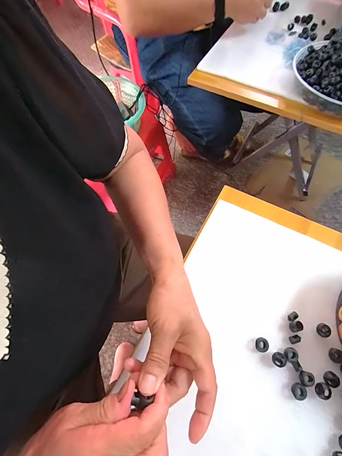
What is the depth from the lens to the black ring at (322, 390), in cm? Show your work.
Edge pixels: (323, 382), (323, 400)
Physical span across the view ~ 2.2 cm
Apparent span = 400 - 382 = 18 px
Focal length ~ 230 px
Depth = focal length * physical span / apparent span = 230 * 2.2 / 18 = 28.1 cm
